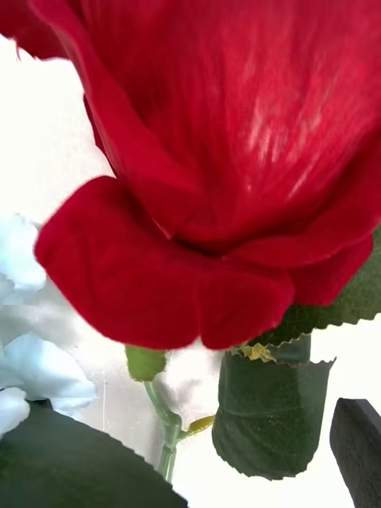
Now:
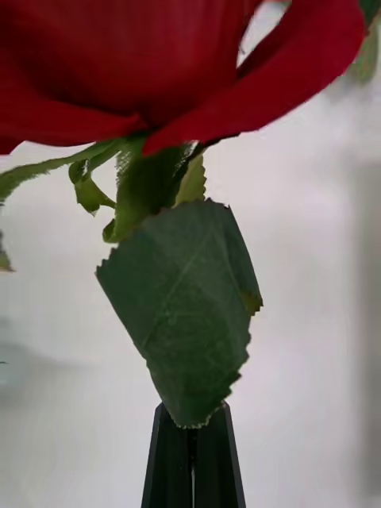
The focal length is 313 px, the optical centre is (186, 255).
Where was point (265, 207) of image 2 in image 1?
out of view
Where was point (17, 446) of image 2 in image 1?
out of view
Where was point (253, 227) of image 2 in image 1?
out of view
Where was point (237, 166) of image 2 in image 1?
out of view
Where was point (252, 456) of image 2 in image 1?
out of view
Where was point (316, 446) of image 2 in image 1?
out of view
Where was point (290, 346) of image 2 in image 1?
out of view
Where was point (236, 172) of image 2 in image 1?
out of view
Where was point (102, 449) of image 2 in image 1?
out of view
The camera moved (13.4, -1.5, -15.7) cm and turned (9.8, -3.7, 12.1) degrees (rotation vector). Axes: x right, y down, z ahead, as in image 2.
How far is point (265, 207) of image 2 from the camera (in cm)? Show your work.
Same point in image 1: out of view, so can't triangulate
Depth by eye: about 24.9 cm
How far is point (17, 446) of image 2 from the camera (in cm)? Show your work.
Same point in image 1: out of view, so can't triangulate
Depth by eye: about 27.0 cm
